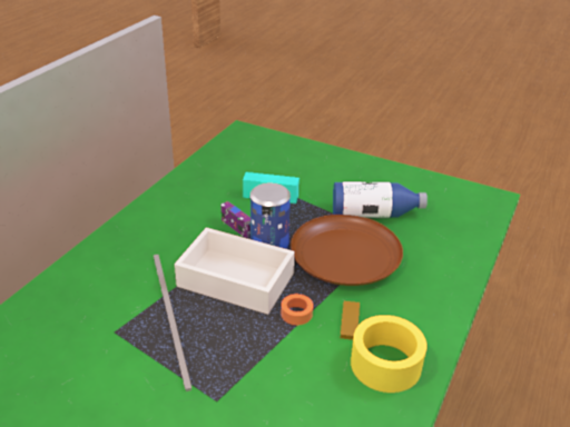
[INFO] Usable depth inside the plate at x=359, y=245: 18 mm
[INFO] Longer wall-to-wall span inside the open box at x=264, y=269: 147 mm
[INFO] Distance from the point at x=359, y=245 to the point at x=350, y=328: 209 mm
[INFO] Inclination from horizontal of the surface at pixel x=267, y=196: 1°
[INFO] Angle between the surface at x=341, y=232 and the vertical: 87°
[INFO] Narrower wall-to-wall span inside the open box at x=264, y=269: 92 mm
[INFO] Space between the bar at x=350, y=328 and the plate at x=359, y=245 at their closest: 27 mm
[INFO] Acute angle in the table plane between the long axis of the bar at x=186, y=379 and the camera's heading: 19°
